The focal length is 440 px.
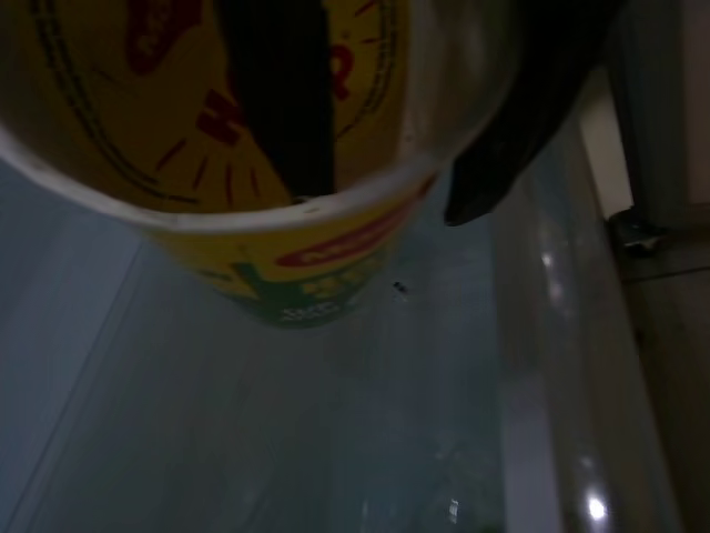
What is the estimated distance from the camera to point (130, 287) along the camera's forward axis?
31.3 cm

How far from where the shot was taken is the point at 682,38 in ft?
0.803

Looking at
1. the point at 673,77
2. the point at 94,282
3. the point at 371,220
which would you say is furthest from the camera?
the point at 94,282

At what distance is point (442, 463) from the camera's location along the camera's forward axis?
30.8 centimetres

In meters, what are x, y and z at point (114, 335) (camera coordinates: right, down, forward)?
(-0.163, 0.041, 0.298)

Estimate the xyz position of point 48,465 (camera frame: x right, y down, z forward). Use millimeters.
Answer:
(-183, 114, 261)

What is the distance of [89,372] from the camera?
0.288 meters

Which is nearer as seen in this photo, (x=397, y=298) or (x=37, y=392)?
(x=37, y=392)

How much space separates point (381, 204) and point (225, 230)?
0.087 ft

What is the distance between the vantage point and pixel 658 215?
0.354m

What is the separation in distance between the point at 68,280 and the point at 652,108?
0.440 metres

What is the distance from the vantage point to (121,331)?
11.80 inches

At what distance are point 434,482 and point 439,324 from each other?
117 mm

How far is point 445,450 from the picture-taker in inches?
12.26

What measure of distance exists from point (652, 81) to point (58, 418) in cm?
42.6

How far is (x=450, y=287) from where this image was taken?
0.365m

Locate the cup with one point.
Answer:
(277, 212)
